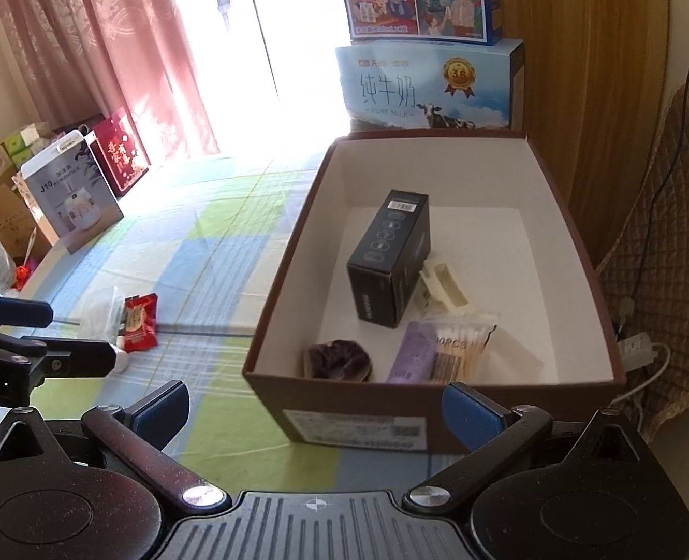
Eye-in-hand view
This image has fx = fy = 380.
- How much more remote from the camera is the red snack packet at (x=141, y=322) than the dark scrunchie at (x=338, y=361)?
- 85 mm
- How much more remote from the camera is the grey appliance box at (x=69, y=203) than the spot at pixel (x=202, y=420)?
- 210 mm
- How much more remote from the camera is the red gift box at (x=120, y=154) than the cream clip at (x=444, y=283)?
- 298 mm
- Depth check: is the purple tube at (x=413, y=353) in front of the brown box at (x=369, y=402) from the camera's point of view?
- no
